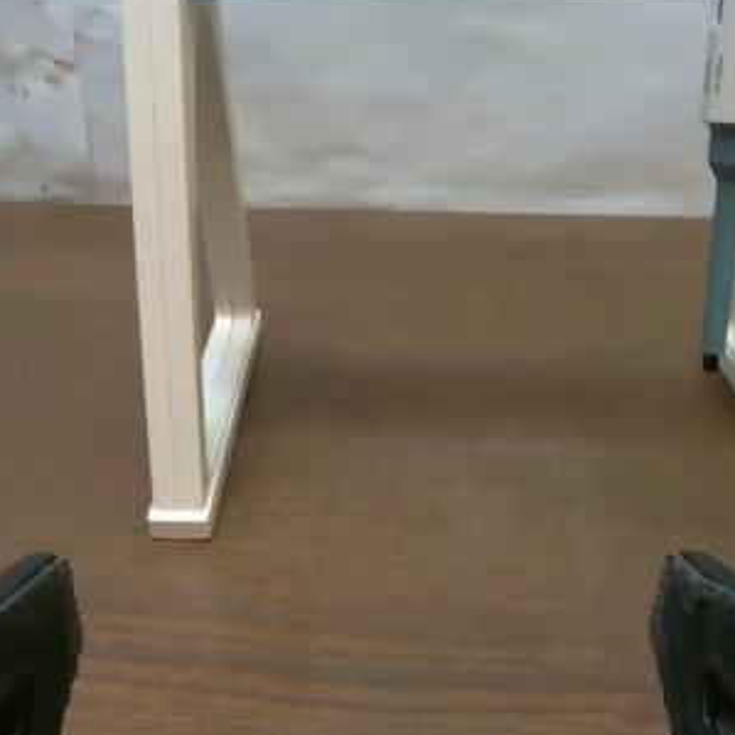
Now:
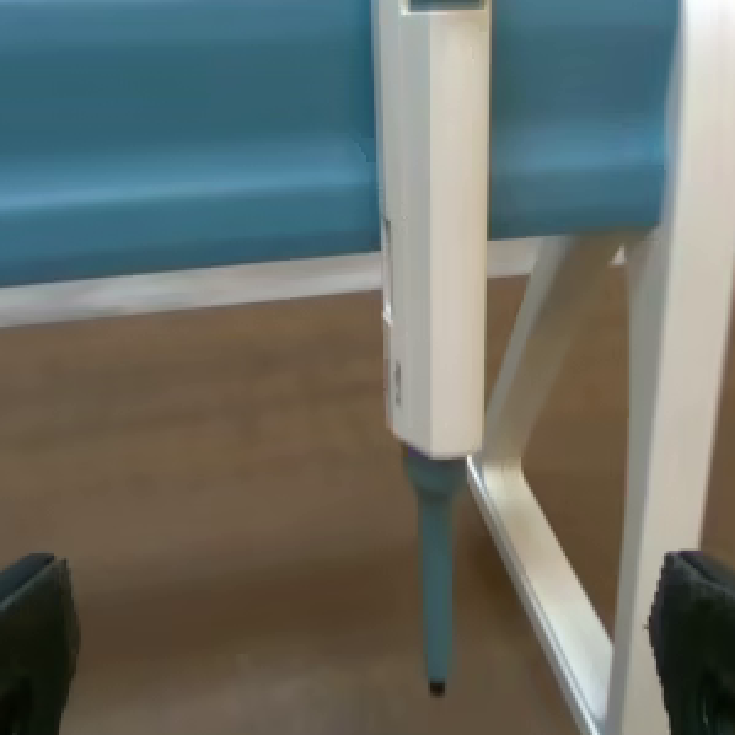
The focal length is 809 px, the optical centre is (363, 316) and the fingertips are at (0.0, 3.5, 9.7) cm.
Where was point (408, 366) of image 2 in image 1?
[730, 56]
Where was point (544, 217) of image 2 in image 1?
out of view
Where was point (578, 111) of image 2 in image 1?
out of view
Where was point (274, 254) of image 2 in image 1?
out of view
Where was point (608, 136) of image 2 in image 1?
out of view
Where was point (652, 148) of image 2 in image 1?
out of view
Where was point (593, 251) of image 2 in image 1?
out of view
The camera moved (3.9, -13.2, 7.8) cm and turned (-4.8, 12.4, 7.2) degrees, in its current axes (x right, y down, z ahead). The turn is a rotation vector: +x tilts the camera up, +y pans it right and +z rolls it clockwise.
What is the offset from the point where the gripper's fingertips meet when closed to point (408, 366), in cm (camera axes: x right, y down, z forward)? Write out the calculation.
Match in image 1: (730, 56)
Lens distortion: small
With the camera's turn undone = (730, 56) rotated by (4.8, -12.4, -7.2) degrees = (506, -33)
Disparity in y = -33 − 366 = -399 px
Pixels from centre = -33 − 316 = -349 px
Depth = (focal length × move down − pixels from centre × move ahead) ÷ disparity = (809 × (-13.2) − (-349) × 7.8) ÷ (-399) = (-10678.8 − (-2722.2)) ÷ (-399) = -7956.6 ÷ (-399) = 19.9 cm
Right of the camera = (x − centre x) × depth ÷ focal length = (408 − 363) × 19.9 ÷ 809 = 1.1 cm
Down from the camera = (y − centre y) × depth ÷ focal length = (366 − 316) × 19.9 ÷ 809 = 1.2 cm
Offset = (right, down, depth) − fingertips = (1.1, 1.2, 19.9) − (0.0, 3.5, 9.7) = (1.1, -2.3, 10.2) cm
Between the fingers? no
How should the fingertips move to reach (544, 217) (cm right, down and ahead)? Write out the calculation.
Match in image 1: out of view, so can't triangulate
Depth ≈ 21.9 cm
Right of the camera = (x − centre x) × depth ÷ focal length = (544 − 363) × 21.9 ÷ 809 = 4.9 cm
Down from the camera = (y − centre y) × depth ÷ focal length = (217 − 316) × 21.9 ÷ 809 = -2.7 cm
Offset = (right, down, depth) − fingertips = (4.9, -2.7, 21.9) − (0.0, 3.5, 9.7) = (4.9, -6.2, 12.2) cm
Between the fingers? no
